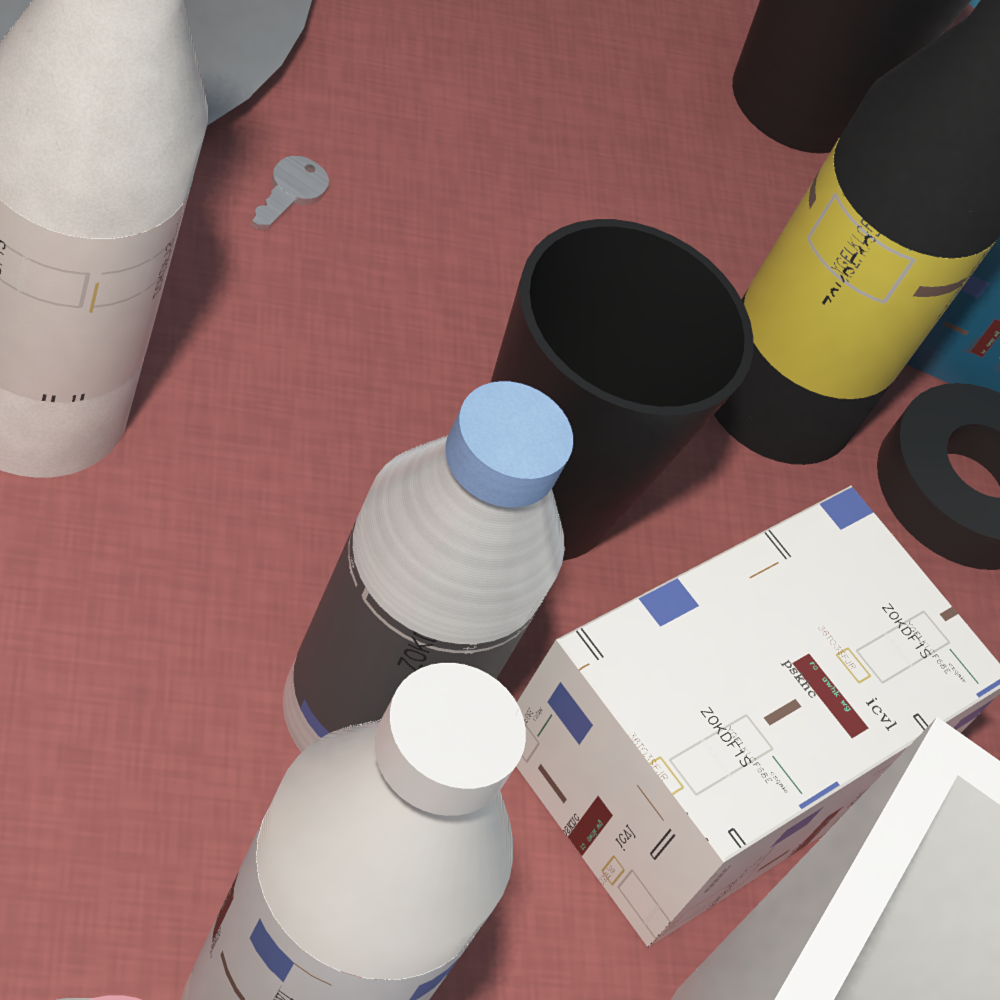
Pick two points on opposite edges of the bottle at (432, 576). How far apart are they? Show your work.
True size ≈ 5.4 cm
Opposite edges: (348, 538), (530, 621)
Size in the image = √((530 - 348)² + (621 - 538)²) = 200 px
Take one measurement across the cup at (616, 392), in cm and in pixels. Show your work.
True size ≈ 6.9 cm
Opposite edges: (514, 301), (681, 450)
Size in the image = √((681 - 514)² + (450 - 301)²) = 224 px
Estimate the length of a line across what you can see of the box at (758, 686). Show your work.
True size ≈ 13.8 cm
Opposite edges: (562, 829), (920, 569)
Size in the image = √((920 - 562)² + (829 - 569)²) = 442 px
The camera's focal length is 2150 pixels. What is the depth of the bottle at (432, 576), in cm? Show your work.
Distance from the camera = focal length × true size / size in the image = 2150 × 5.4 / 200 = 58.0 cm
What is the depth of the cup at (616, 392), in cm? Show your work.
Distance from the camera = focal length × true size / size in the image = 2150 × 6.9 / 224 = 66.2 cm
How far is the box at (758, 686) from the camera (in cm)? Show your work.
Distance from the camera = focal length × true size / size in the image = 2150 × 13.8 / 442 = 67.1 cm
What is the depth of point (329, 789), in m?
0.477
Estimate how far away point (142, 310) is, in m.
0.621
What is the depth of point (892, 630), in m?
0.655
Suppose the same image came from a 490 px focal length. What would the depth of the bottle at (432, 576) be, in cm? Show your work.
Distance from the camera = focal length × true size / size in the image = 490 × 5.4 / 200 = 13.2 cm
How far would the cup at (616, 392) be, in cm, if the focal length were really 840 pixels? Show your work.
Distance from the camera = focal length × true size / size in the image = 840 × 6.9 / 224 = 25.9 cm
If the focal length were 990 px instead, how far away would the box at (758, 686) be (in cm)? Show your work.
Distance from the camera = focal length × true size / size in the image = 990 × 13.8 / 442 = 30.9 cm
